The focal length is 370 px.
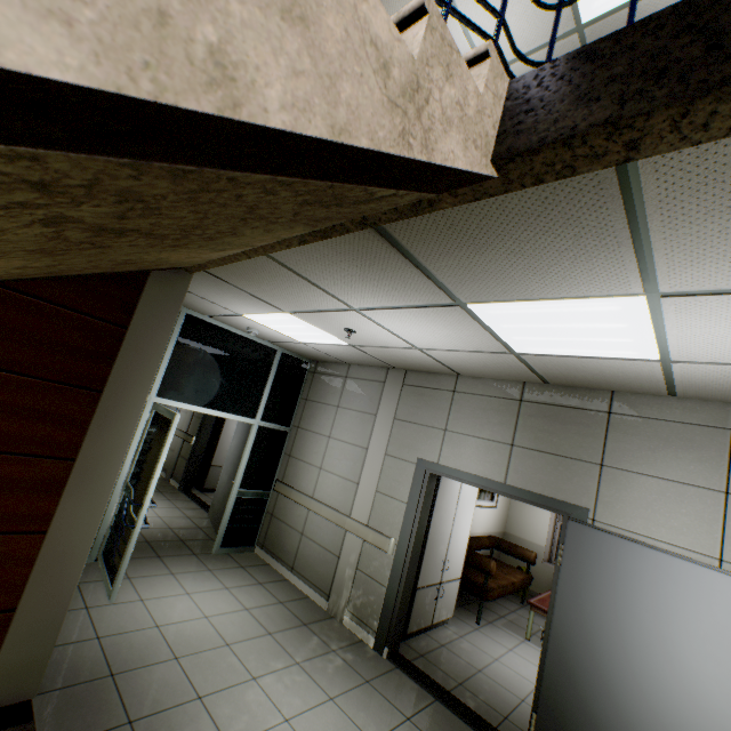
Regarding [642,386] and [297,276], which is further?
[642,386]

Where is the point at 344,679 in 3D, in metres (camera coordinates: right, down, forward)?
(-0.20, 3.04, 3.54)

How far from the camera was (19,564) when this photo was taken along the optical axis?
243cm

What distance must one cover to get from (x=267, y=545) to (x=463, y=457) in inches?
143

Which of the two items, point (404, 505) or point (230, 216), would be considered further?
point (404, 505)

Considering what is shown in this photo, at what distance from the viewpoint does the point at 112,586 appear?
12.6 feet

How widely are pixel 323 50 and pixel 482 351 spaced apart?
9.71 feet

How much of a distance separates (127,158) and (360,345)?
12.5 feet

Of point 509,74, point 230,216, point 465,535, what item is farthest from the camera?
point 465,535

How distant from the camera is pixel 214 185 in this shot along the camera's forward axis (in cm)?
85

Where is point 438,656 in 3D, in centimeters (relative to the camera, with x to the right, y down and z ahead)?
(87, 348, 437)

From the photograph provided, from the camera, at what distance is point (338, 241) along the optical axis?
2023 millimetres

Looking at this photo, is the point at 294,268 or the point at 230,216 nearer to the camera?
the point at 230,216

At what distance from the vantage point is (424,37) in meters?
0.84

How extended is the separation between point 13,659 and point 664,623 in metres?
4.42

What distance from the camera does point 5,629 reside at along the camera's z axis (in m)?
2.40

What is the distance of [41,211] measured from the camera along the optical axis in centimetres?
88

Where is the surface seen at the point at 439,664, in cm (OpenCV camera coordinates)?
(85, 344, 421)

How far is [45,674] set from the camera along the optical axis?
8.91 ft

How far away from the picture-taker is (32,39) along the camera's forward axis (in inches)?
14.9

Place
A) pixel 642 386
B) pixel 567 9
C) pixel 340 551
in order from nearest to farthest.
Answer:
pixel 642 386, pixel 567 9, pixel 340 551

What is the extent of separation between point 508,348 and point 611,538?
1733 mm

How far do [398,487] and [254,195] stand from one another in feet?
13.8
